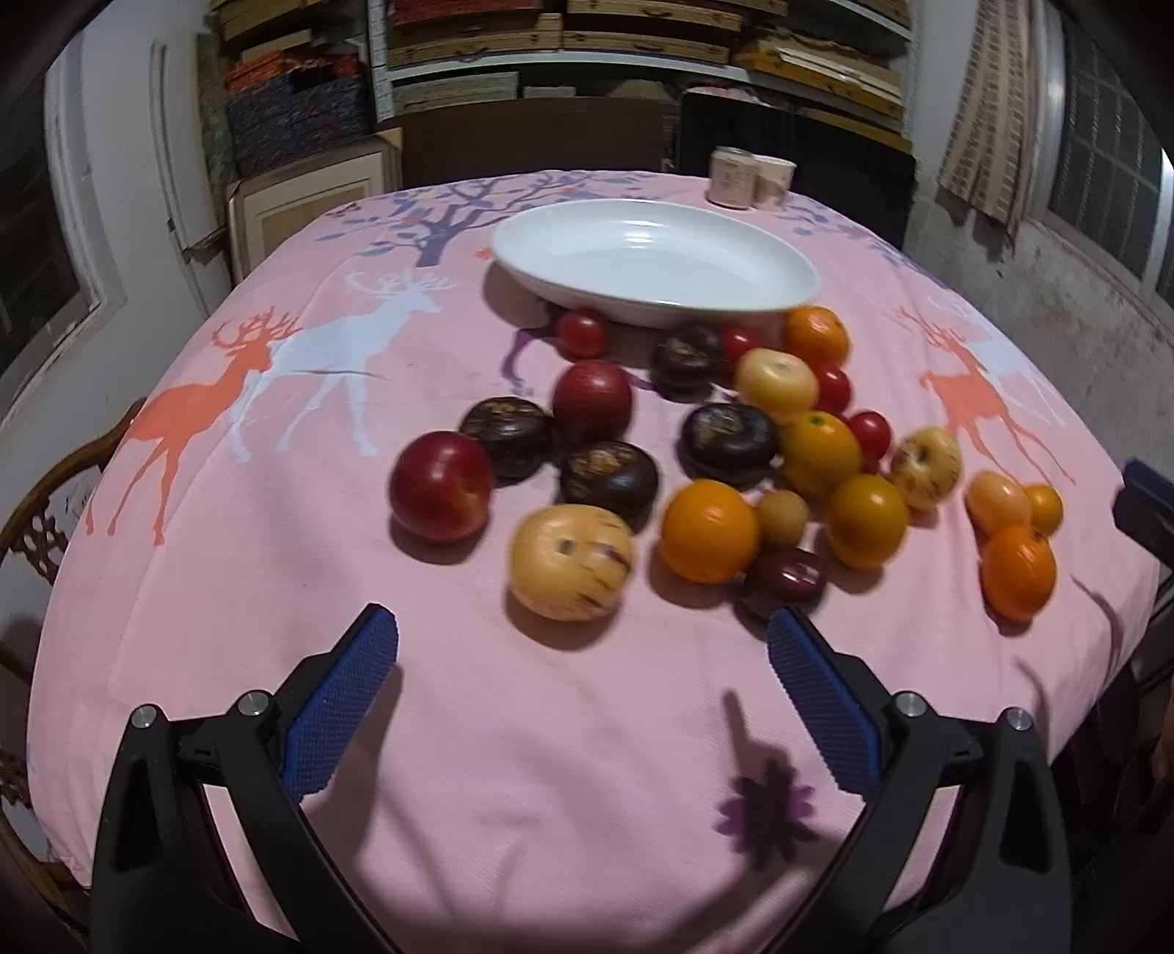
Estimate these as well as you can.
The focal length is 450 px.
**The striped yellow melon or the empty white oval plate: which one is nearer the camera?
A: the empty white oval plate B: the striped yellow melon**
B

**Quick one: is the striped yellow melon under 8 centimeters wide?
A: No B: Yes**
B

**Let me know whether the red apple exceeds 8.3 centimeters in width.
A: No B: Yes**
A

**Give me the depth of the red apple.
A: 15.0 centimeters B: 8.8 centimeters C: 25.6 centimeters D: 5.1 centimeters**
A

